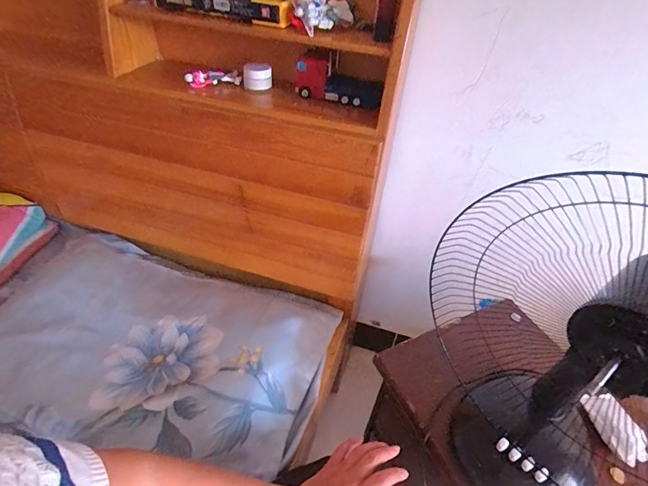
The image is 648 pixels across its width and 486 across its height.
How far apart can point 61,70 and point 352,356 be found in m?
1.073

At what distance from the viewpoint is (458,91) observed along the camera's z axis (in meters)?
0.695

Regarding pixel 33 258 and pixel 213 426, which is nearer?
pixel 213 426

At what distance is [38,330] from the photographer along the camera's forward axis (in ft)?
2.310

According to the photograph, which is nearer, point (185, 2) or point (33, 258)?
point (185, 2)

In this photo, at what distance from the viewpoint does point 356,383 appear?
4.053ft

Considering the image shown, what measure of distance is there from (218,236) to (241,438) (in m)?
0.408

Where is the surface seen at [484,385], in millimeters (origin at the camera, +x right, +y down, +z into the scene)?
(266, 237, 623)

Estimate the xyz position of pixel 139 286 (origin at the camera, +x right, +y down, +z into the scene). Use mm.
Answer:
(-393, 92, 798)

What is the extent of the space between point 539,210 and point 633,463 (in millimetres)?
448

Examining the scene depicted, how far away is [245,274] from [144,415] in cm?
34.9

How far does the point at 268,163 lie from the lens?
67.3cm

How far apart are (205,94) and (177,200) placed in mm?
225

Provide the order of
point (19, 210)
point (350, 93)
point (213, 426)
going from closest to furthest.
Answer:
point (213, 426)
point (350, 93)
point (19, 210)

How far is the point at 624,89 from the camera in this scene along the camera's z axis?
625mm

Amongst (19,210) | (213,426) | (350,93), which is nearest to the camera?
(213,426)

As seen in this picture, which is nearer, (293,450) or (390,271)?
(293,450)

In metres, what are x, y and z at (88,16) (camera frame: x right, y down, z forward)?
(-0.418, -0.402, 0.668)

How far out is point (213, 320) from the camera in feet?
2.455

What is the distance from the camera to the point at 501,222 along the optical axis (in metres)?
0.416

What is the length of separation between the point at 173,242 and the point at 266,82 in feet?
1.401

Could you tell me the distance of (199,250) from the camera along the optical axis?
87.2cm

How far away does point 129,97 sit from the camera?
0.754 m
